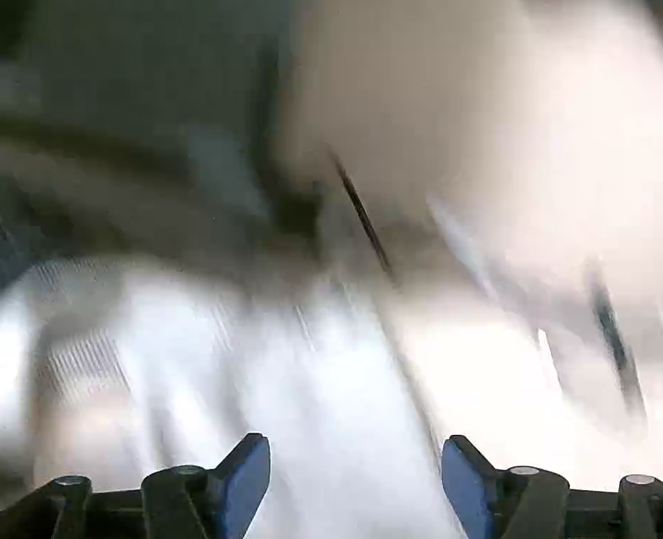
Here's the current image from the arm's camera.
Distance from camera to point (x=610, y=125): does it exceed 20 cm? yes
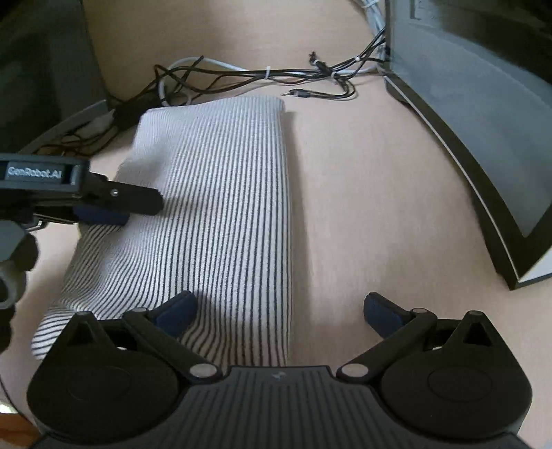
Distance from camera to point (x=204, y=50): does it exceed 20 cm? yes
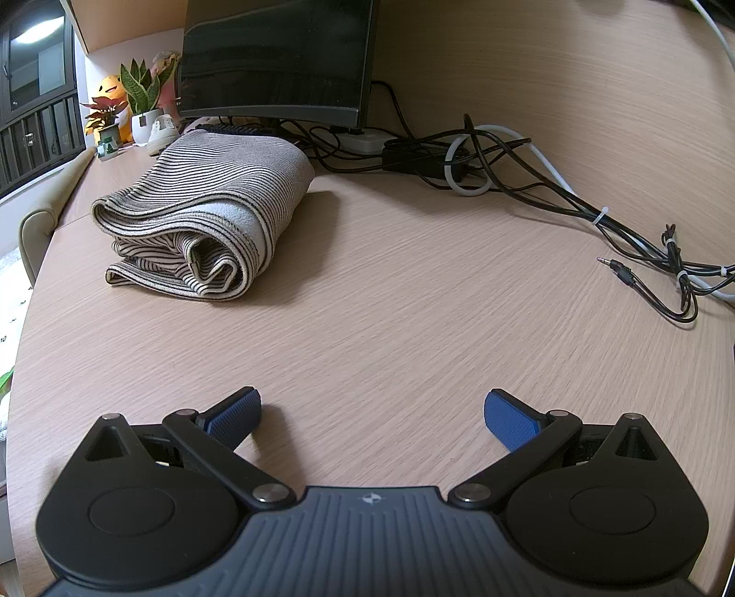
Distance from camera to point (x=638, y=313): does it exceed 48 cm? no
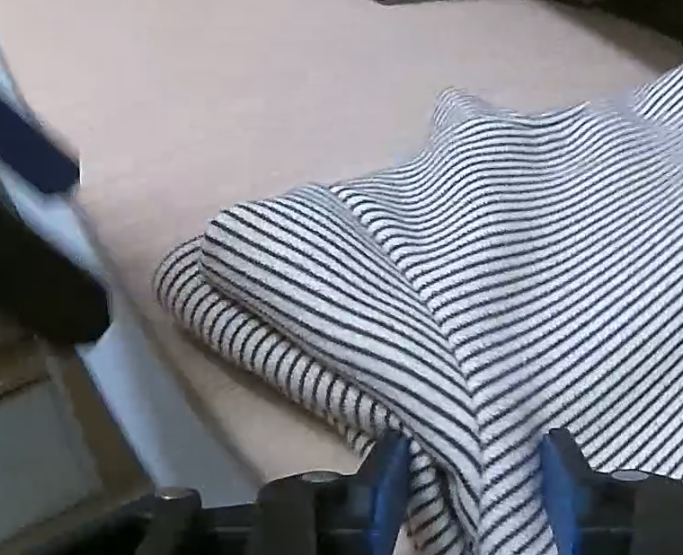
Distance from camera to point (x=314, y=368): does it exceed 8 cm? yes
